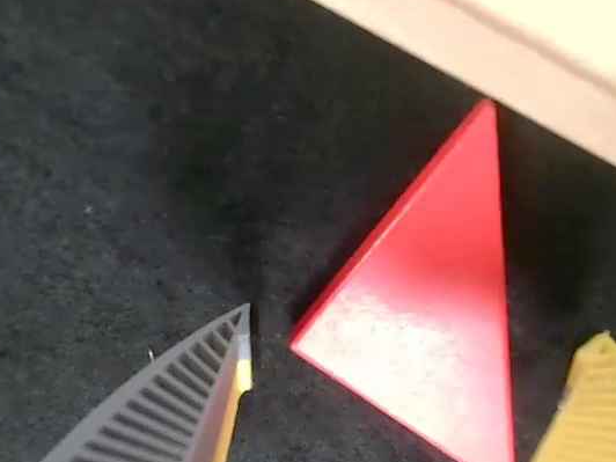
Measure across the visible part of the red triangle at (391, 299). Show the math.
Real size ≈ 4.3 cm
Opposite edges: (313, 304), (505, 294)
Size in pixels = sqrt((505 - 313)^2 + (304 - 294)^2) = 192 px
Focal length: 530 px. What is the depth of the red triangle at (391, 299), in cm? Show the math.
Depth = focal length * real size / size in pixels = 530 * 4.3 / 192 = 11.9 cm
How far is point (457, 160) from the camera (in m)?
0.108
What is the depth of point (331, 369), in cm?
12.7
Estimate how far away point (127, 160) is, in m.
0.122
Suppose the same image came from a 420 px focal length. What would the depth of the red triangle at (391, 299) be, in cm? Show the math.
Depth = focal length * real size / size in pixels = 420 * 4.3 / 192 = 9.4 cm
